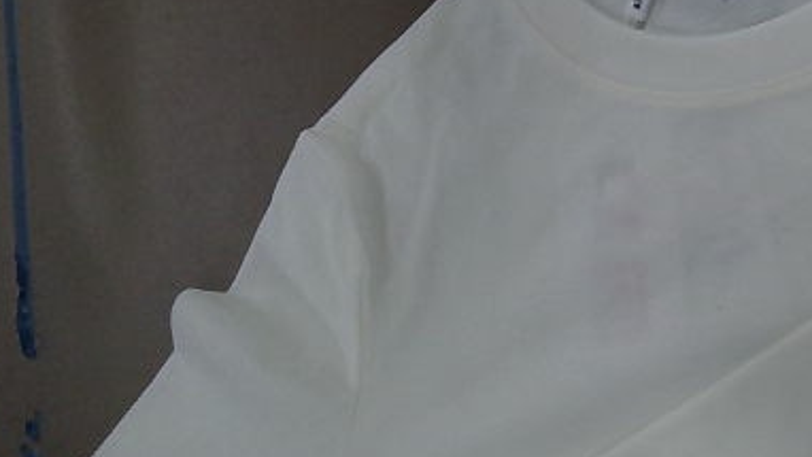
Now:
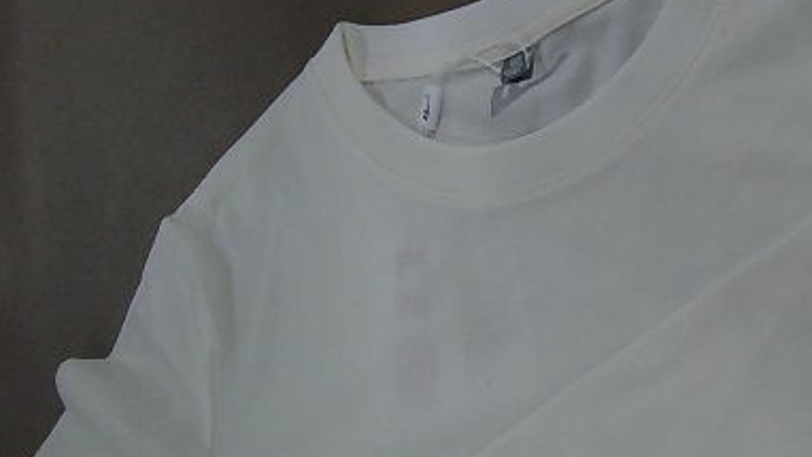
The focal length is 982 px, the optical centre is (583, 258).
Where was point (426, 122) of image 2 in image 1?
[637, 11]
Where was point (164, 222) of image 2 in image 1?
[302, 135]
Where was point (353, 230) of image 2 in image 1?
[542, 137]
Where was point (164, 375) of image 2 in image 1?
[299, 309]
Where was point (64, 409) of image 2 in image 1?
[174, 349]
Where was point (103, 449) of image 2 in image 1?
[220, 395]
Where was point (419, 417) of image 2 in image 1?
[630, 351]
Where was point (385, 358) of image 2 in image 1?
[584, 283]
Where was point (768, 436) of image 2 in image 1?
out of view
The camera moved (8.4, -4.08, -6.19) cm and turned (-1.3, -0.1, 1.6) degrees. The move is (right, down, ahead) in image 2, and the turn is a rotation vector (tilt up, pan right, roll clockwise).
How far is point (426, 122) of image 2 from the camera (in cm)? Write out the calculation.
Same point in image 1: (637, 11)
Lens distortion: small
Corrected for the turn = (637, 11) rotated by (1.3, 0.1, -1.6) degrees = (632, -14)
Disparity in x = 632 − 426 = 206 px
Pixels from centre = 632 − 583 = 49 px
Depth = (focal length × move right − pixels from centre × move ahead) ÷ disparity = (982 × 8.4 − 49 × (-6.19)) ÷ 206 = (8248.8 − (-303.31)) ÷ 206 = 8552.11 ÷ 206 = 41.5 cm
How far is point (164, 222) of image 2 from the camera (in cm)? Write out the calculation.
Same point in image 1: (302, 135)
Lens distortion: small
Corrected for the turn = (302, 135) rotated by (1.3, 0.1, -1.6) degrees = (299, 120)
Disparity in x = 299 − 164 = 135 px
Pixels from centre = 299 − 583 = -284 px
Depth = (focal length × move right − pixels from centre × move ahead) ÷ disparity = (982 × 8.4 − (-284) × (-6.19)) ÷ 135 = (8248.8 − 1757.96) ÷ 135 = 6490.84 ÷ 135 = 48.1 cm
